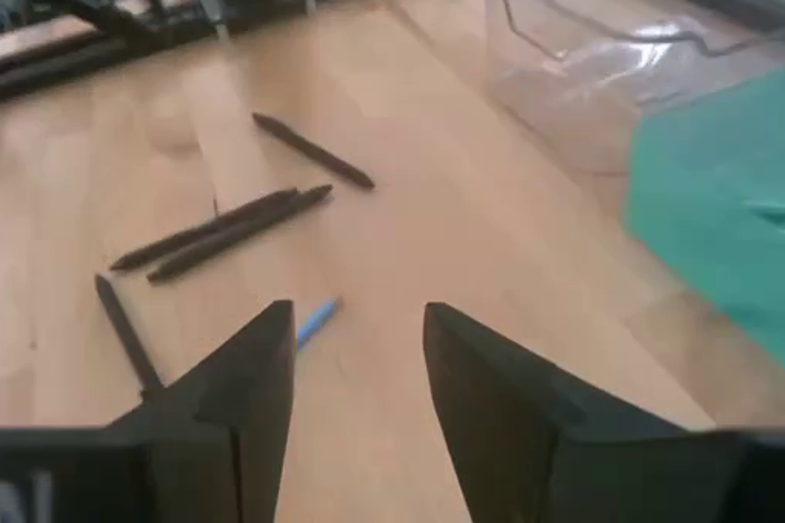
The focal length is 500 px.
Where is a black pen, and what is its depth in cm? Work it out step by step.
Pixel: (240, 231)
Endpoints: (148, 279), (330, 186)
Apparent size = sqrt((330 - 148)^2 + (279 - 186)^2) = 204 px
Real size: about 14.7 cm
Depth = focal length * real size / apparent size = 500 * 14.7 / 204 = 36.0 cm
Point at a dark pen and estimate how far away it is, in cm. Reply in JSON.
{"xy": [173, 243], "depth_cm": 36.1}
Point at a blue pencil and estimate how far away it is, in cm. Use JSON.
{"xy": [324, 314], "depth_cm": 30.5}
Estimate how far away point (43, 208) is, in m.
0.422
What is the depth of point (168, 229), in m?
0.379
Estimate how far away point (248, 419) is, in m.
0.063
